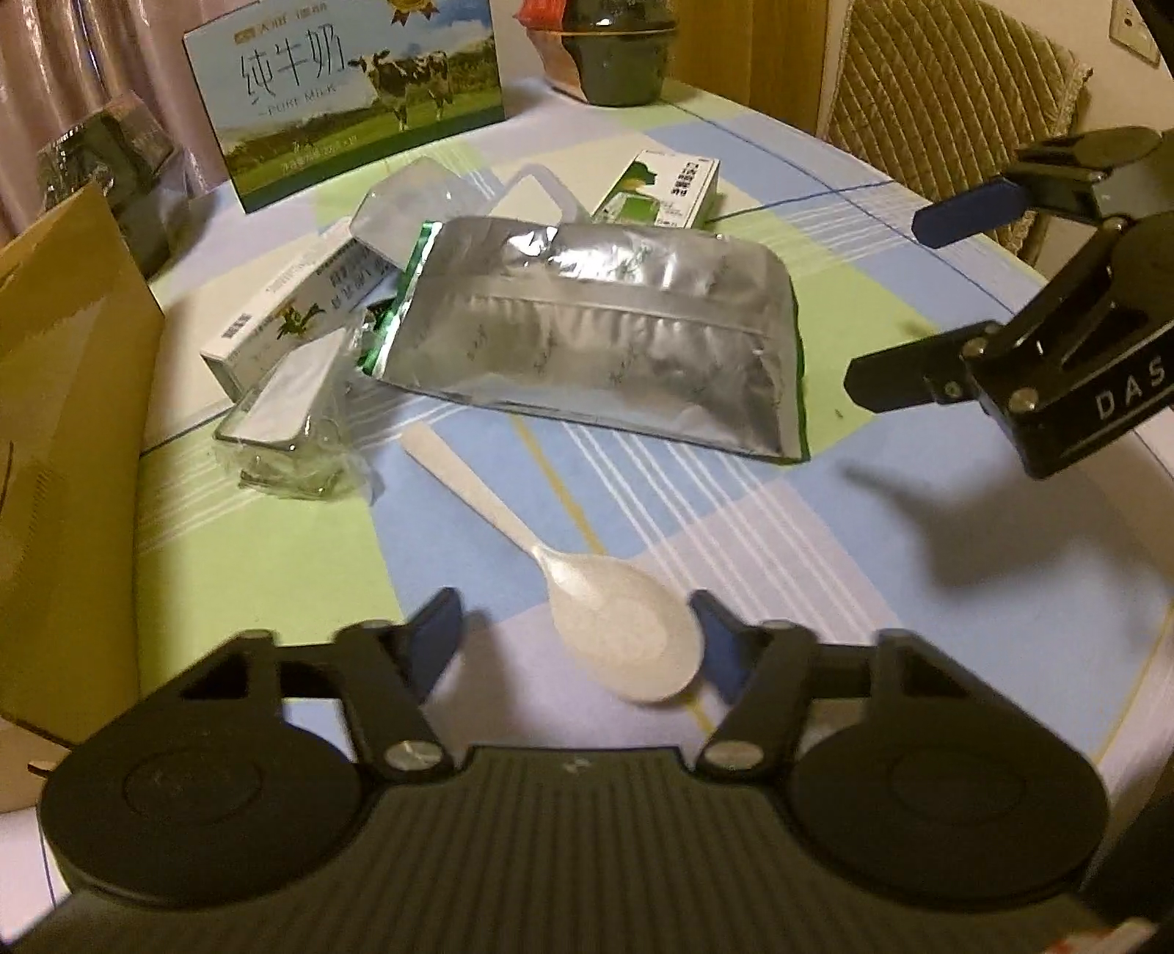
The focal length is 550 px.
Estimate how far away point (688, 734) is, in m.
0.144
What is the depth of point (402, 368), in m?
0.237
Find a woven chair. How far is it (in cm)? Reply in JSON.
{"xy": [947, 81], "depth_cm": 51.1}
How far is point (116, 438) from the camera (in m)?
0.209
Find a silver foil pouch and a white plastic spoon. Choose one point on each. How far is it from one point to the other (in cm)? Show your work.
Silver foil pouch: at (588, 338), depth ≈ 19.8 cm
White plastic spoon: at (617, 632), depth ≈ 14.7 cm
Gap in the image plane ≈ 9.3 cm
Depth gap = 19.8 − 14.7 = 5.1 cm
Distance = √(gap in the image plane² + depth gap²) = √(9.3² + 5.1²) = 10.6 cm
